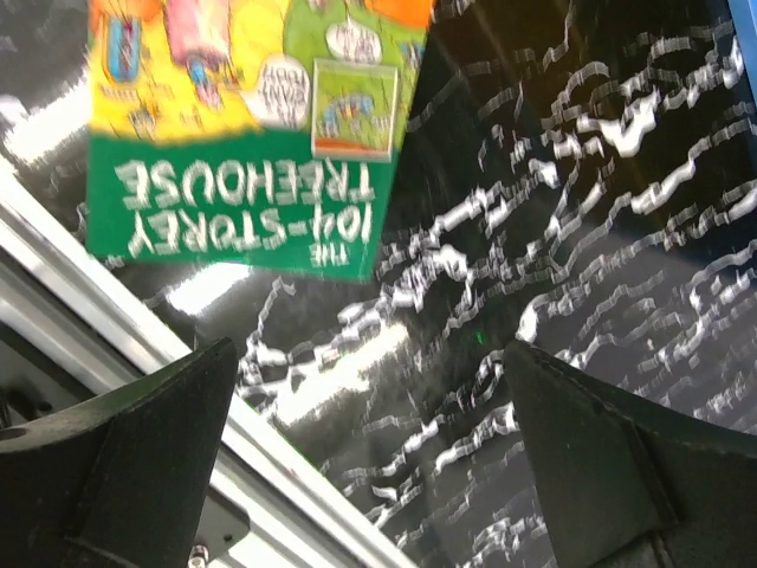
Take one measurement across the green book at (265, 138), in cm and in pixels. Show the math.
Real span: about 13.1 cm
Opposite edges: (88, 136), (402, 140)
Span in the image = sqrt((402 - 88)^2 + (140 - 136)^2) = 314 px
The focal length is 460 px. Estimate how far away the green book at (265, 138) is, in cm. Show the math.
Distance = focal length * real span / span in the image = 460 * 13.1 / 314 = 19.2 cm
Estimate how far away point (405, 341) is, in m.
0.29
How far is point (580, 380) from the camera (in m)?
0.11
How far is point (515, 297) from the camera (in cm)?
30.4
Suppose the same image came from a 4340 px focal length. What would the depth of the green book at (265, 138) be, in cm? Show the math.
Distance = focal length * real span / span in the image = 4340 * 13.1 / 314 = 181.1 cm
